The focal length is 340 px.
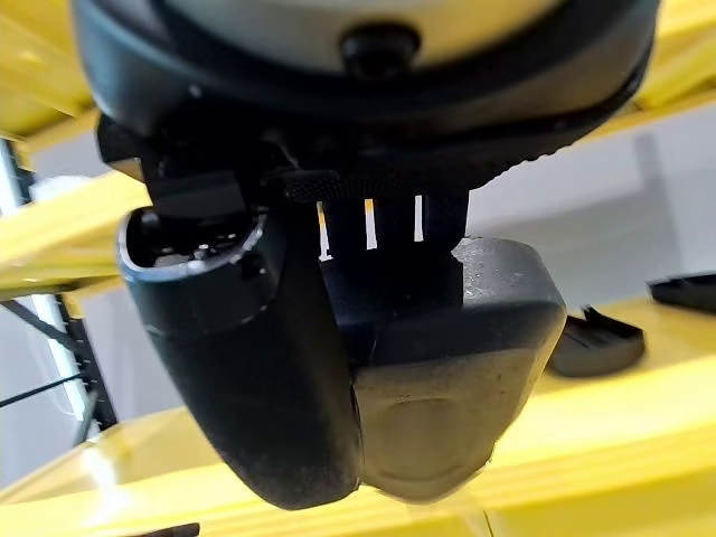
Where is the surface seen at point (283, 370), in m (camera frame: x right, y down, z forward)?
(-0.014, 0.017, 0.061)

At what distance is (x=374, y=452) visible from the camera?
0.09m

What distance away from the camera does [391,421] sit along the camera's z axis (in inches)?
3.57

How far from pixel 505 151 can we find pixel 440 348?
46mm

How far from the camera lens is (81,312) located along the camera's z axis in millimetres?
818

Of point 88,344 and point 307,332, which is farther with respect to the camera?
point 88,344

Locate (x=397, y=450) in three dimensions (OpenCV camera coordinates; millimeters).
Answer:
(11, 49, 96)

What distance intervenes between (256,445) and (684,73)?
22.44 inches

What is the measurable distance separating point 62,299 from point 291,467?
3.274 feet

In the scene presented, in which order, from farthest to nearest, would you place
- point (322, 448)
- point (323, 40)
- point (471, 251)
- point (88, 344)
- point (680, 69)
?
point (88, 344)
point (680, 69)
point (471, 251)
point (322, 448)
point (323, 40)

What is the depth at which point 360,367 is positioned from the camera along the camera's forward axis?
0.08m

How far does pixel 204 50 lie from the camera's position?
0.144ft

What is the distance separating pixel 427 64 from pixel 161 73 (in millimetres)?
38

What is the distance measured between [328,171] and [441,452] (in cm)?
8.6

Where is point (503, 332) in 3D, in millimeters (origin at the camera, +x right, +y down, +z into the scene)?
(36, 13, 84)

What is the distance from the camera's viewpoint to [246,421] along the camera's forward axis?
0.206 ft

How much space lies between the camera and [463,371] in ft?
0.28

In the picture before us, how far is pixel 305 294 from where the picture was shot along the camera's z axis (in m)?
0.06

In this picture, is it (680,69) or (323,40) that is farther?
(680,69)

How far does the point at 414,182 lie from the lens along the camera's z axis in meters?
0.07

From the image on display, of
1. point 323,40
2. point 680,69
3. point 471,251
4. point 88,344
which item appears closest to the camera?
point 323,40
